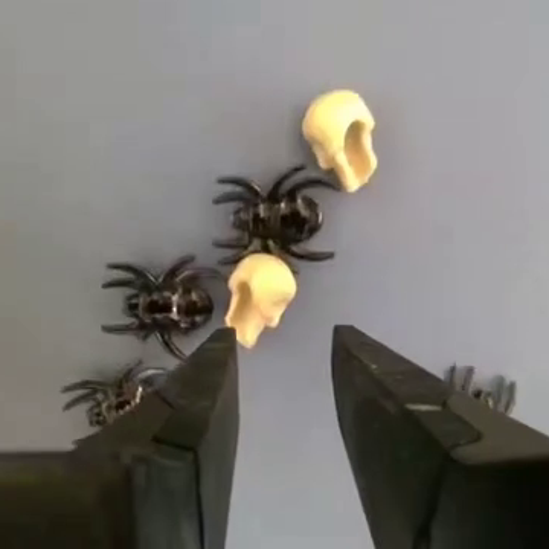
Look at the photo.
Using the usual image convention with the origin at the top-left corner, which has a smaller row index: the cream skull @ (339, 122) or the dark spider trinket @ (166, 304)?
the cream skull
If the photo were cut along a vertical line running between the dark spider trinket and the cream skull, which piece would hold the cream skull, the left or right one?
right
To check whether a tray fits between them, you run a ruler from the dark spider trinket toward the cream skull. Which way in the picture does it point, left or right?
right
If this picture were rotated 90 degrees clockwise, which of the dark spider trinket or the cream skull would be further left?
the dark spider trinket
